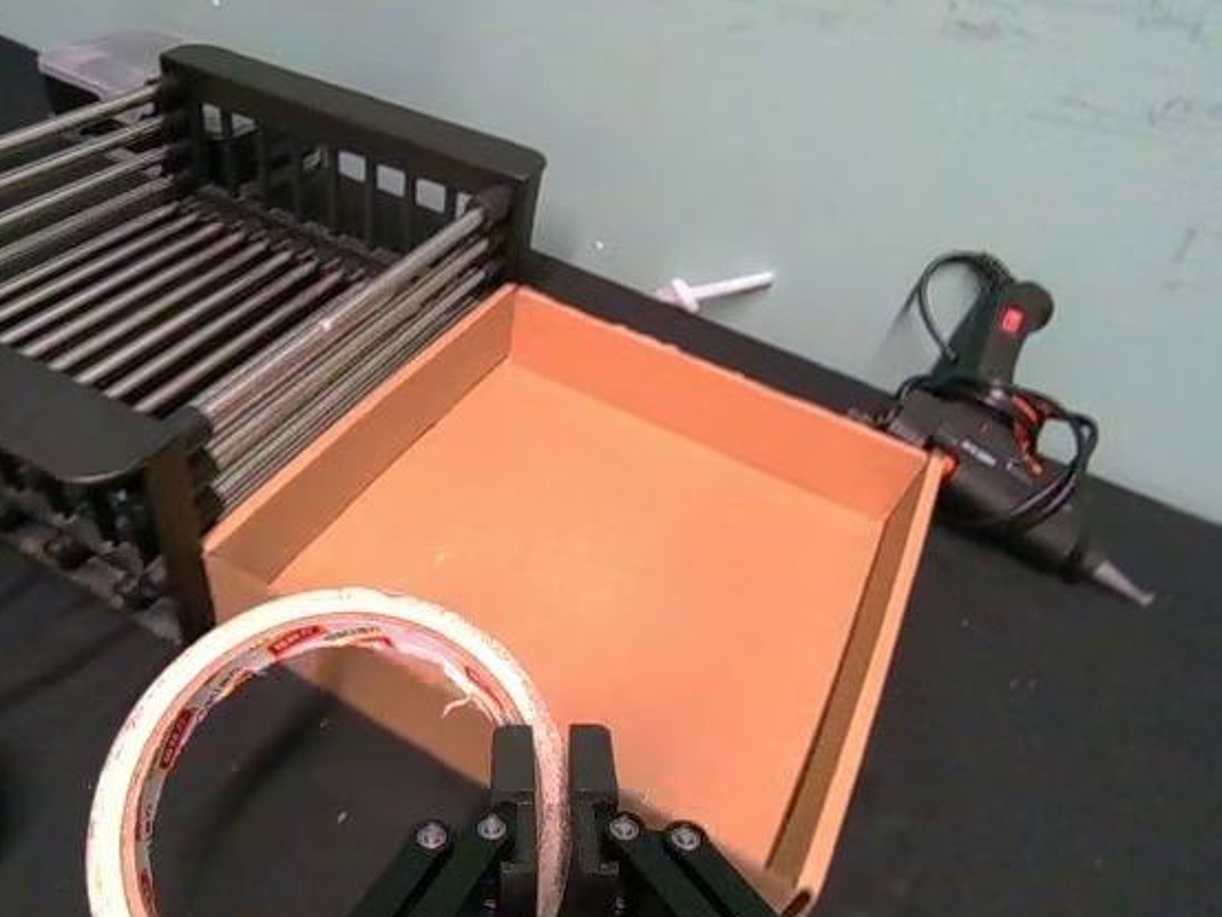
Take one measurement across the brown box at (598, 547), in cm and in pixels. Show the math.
Actual size ≈ 20.0 cm
Edges: (347, 417), (878, 693)
Size in pixels = √((878 − 347)² + (693 − 417)²) = 598 px
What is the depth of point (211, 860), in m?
0.238
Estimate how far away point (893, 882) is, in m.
0.254
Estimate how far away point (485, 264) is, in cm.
39.5
